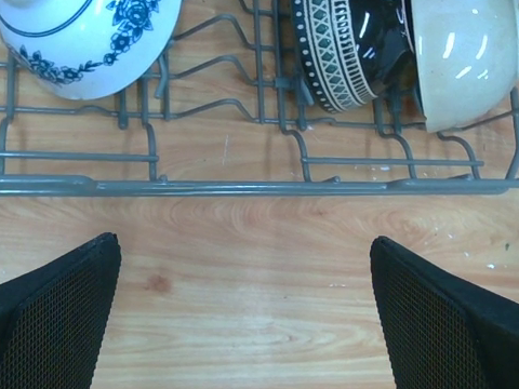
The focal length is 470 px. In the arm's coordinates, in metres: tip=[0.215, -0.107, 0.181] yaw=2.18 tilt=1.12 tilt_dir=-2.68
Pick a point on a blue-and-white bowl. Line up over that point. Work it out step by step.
Blue-and-white bowl: at (85, 4)
Going straight down, the gripper lands at: (167, 267)
Offset right in the picture ≈ -0.062 m
Offset up in the picture ≈ 0.123 m
Picture right, in the arm's axes = (cos(yaw), sin(yaw)) = (cos(2.18), sin(2.18)) = (-0.572, 0.820)
Picture up, in the arm's axes = (-sin(yaw), cos(yaw)) = (-0.820, -0.572)
Move = offset right · picture right + offset up · picture up = -0.062 · (-0.572, 0.820) + 0.123 · (-0.820, -0.572) = (-0.065, -0.121) m
New position = tip + move = (0.215, -0.107) + (-0.065, -0.121) = (0.150, -0.228) m
Distance to move = √((-0.065)² + (-0.121)²) = 0.137 m
Lined up before moving (within 0.02 m)? 0.137 ≥ 0.02, so no
